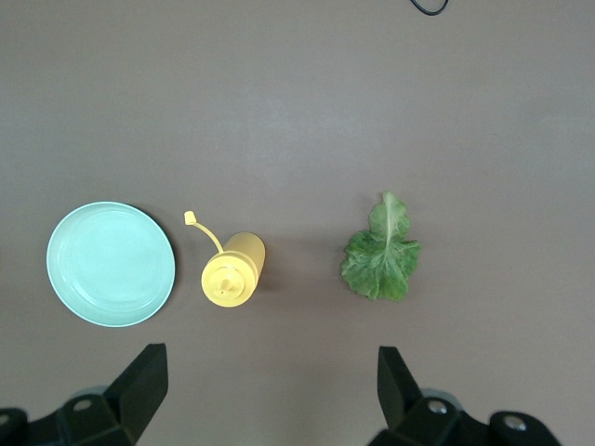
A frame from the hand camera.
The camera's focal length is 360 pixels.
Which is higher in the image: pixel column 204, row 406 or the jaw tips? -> The jaw tips.
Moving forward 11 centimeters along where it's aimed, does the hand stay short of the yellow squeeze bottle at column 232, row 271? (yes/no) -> Yes.
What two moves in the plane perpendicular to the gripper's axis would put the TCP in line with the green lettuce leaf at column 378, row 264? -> 13.6 centimeters to the right, then 4.7 centimeters down.
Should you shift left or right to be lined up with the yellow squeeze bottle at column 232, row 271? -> Left.
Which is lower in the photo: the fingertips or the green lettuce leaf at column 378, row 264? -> The fingertips.
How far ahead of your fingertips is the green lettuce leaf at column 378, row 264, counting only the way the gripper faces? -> About 38.7 centimeters.
